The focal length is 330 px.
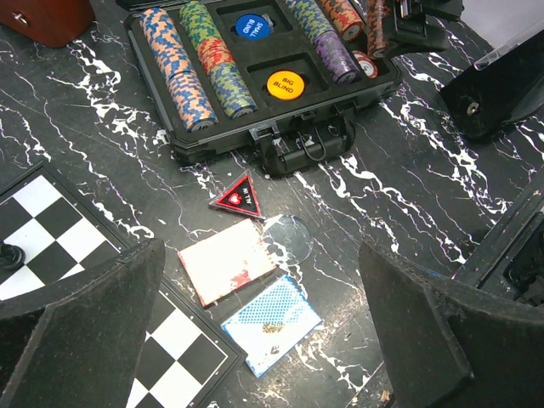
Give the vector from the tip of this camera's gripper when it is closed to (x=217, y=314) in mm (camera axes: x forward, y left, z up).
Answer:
(219, 52, -102)

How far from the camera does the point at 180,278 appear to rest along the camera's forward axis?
37.5 cm

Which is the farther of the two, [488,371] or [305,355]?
[305,355]

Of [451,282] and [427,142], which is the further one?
[427,142]

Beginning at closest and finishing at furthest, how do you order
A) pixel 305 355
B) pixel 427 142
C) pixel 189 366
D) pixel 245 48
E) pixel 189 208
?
pixel 189 366 < pixel 305 355 < pixel 189 208 < pixel 245 48 < pixel 427 142

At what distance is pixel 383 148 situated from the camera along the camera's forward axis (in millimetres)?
481

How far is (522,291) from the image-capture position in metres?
0.435

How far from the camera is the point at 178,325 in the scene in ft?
1.110

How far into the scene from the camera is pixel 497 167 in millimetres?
504

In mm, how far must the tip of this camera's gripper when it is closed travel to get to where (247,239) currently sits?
234

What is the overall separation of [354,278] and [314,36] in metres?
0.326

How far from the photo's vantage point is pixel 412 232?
1.451ft

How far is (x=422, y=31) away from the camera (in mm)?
336

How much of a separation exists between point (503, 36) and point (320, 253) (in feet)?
1.782

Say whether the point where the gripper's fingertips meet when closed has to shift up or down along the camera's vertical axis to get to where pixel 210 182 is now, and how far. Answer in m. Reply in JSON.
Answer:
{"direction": "up", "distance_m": 0.049}

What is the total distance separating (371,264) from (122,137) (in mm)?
381

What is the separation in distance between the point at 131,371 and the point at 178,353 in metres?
0.237

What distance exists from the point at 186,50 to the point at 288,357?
15.18 inches

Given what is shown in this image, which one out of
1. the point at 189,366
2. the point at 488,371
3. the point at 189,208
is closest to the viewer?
the point at 488,371

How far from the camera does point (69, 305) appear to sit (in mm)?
77

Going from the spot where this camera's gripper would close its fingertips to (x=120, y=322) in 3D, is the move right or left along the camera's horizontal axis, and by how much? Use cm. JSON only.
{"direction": "left", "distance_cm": 4.4}

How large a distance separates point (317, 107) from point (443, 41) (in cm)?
15.4

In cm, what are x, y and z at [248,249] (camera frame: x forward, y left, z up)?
(37.7, 1.9, -4.8)

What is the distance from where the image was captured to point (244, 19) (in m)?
0.471

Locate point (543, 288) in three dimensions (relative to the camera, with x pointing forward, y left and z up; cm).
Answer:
(42.3, -35.8, -10.5)

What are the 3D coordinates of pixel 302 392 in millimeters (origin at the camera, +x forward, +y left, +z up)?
(355, -39, -199)

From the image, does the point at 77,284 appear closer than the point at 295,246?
Yes
